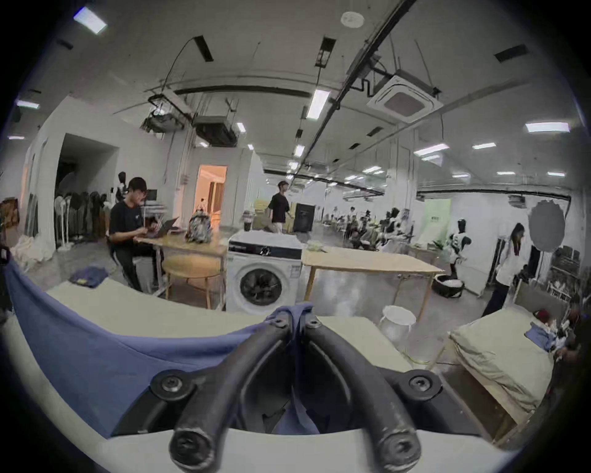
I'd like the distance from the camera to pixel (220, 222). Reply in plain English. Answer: The camera is 5.9 m from pixel (220, 222).
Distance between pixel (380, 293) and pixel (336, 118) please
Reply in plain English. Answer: Close to 6.6 m.
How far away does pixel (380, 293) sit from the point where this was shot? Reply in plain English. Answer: It's 2.8 m away.
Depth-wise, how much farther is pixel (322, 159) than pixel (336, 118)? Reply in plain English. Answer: Just about 2.4 m.
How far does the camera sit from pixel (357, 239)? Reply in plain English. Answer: Its depth is about 6.4 m.
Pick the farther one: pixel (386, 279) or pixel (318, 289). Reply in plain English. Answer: Pixel (386, 279) is further away.
